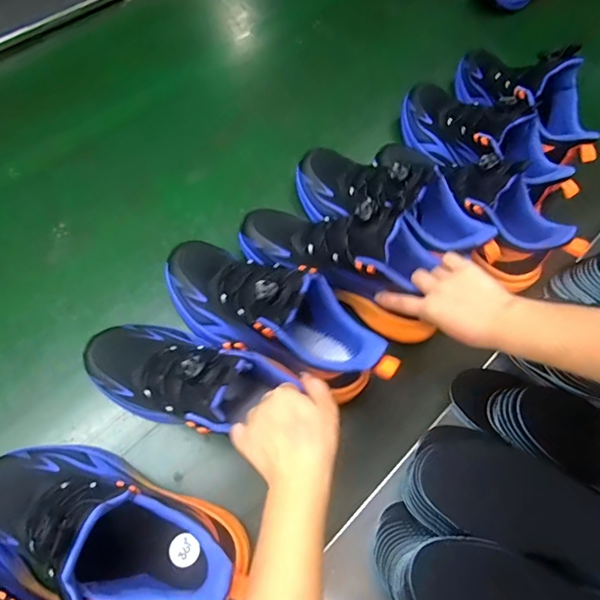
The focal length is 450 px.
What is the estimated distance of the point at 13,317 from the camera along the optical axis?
52.5 cm

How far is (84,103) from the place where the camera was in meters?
0.684

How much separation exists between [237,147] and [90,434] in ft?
1.414

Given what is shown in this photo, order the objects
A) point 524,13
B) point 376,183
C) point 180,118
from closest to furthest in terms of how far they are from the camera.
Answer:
point 376,183 → point 180,118 → point 524,13

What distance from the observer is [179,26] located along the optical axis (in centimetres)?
74.8

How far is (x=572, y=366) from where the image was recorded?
34.9 cm

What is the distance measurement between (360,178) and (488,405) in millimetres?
304

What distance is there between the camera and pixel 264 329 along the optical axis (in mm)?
428

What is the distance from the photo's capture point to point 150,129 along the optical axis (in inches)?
25.99

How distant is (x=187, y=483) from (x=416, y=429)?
0.834ft

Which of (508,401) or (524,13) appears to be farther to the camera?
(524,13)

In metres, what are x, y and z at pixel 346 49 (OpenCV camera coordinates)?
(0.080, -0.429, 0.766)

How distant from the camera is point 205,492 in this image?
46.6 centimetres

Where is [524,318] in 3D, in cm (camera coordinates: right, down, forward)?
(18.8, 1.5, 37.3)

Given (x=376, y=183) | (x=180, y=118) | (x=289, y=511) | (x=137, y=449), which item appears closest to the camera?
(x=289, y=511)

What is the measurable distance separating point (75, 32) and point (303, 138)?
429 mm

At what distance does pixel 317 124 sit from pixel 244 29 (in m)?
0.229

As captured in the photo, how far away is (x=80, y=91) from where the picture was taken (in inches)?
27.28

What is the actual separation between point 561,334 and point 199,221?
44.1 centimetres

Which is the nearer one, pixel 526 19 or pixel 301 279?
pixel 301 279

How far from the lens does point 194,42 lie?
741mm

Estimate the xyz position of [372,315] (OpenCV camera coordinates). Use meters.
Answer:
(0.085, 0.019, 0.527)

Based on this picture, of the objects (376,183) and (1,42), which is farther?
(1,42)
